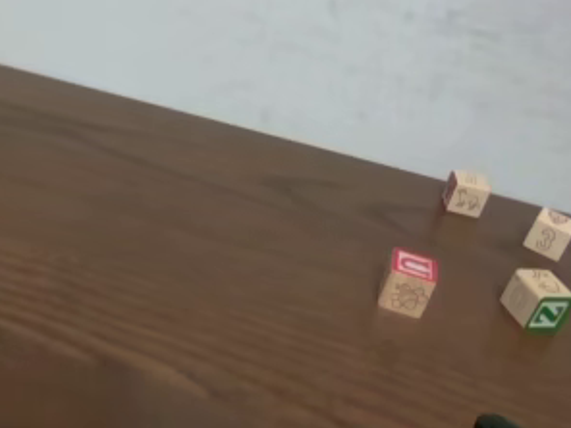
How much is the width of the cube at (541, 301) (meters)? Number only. 0.046
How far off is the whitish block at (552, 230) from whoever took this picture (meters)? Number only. 0.515
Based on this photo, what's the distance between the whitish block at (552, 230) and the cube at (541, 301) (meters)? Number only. 0.125
